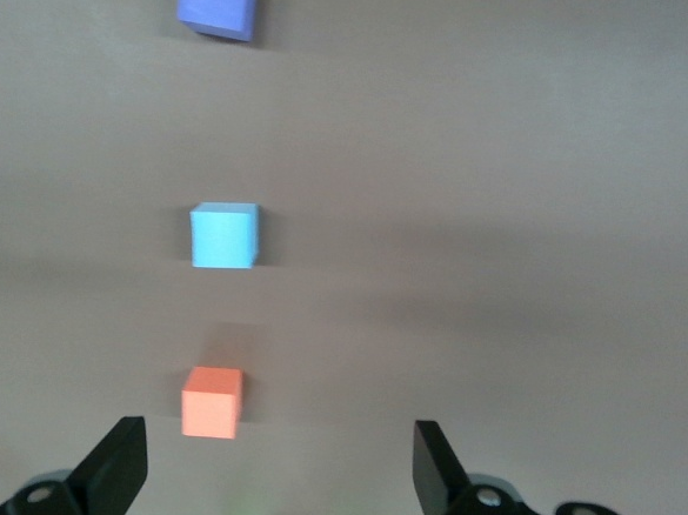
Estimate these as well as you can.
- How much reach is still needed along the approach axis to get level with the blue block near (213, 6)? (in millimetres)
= 289
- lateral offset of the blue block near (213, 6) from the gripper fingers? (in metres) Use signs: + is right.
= -0.080
